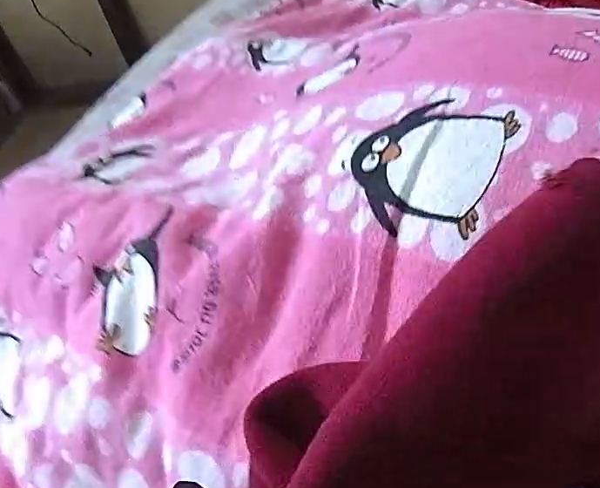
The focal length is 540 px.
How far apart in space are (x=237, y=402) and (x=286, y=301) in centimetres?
3.4

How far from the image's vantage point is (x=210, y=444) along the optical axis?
15.2 centimetres

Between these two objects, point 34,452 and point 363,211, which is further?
point 34,452

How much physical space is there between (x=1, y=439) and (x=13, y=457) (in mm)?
24

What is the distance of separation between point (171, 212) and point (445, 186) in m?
0.109

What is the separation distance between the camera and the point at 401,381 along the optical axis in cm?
8.3

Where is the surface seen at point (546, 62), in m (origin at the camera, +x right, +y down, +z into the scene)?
(0.082, -0.067, 0.167)

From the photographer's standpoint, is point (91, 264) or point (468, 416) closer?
point (468, 416)

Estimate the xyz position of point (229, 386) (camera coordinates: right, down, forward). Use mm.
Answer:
(-22, 42, 157)

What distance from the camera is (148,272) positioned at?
7.52 inches

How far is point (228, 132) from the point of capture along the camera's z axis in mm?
273

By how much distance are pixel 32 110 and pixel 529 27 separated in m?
2.241

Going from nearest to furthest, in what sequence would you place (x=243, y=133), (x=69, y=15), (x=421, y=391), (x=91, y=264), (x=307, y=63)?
(x=421, y=391)
(x=91, y=264)
(x=243, y=133)
(x=307, y=63)
(x=69, y=15)

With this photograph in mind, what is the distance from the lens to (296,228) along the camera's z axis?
176mm

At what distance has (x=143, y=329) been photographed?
0.600ft

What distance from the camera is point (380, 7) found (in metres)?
0.418

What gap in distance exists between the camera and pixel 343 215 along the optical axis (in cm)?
16.9

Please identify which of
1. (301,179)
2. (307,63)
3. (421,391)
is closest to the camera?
(421,391)

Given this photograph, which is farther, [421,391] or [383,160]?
[383,160]

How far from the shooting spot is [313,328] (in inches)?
6.08

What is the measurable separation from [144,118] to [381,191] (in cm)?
23.4

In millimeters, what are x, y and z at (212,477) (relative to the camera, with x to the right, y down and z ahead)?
(-28, 68, 149)

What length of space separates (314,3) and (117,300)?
339 mm
